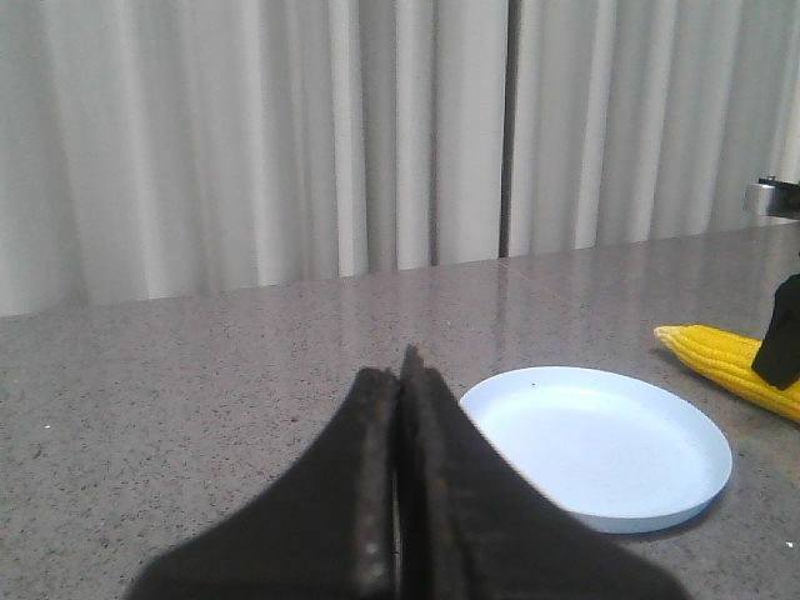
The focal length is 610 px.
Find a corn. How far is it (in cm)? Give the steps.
Position in the image: (720, 355)
Endpoints: (721, 386), (748, 338)
Apparent span = sqrt((748 - 721)**2 + (386 - 338)**2) = 55 px
Actual span ~ 4.7 cm
Distance from the camera = focal length * actual span / apparent span = 610 * 4.7 / 55 = 52.1 cm
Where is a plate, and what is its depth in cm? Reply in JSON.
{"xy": [609, 444], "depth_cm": 44.1}
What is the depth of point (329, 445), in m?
0.088
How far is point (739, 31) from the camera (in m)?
0.941
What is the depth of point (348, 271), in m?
0.834
